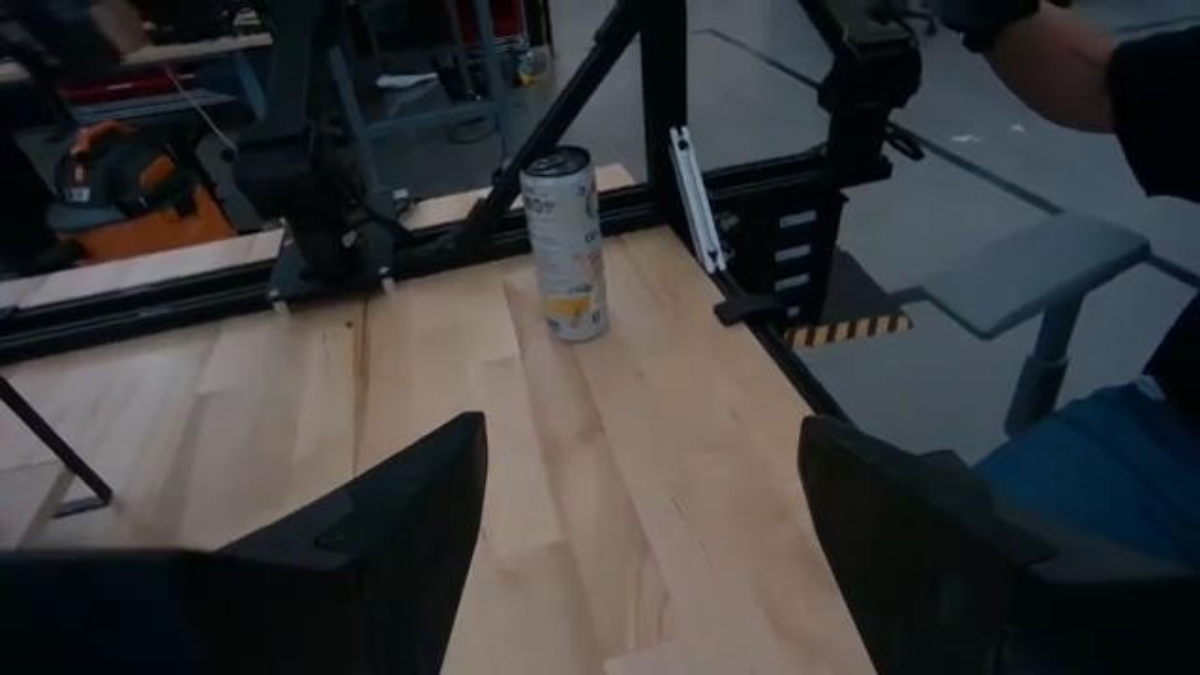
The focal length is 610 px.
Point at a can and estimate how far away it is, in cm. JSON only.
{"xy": [559, 195], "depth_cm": 44.5}
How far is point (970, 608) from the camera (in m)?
0.067
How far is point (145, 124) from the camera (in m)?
2.257
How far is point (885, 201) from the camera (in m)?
2.378
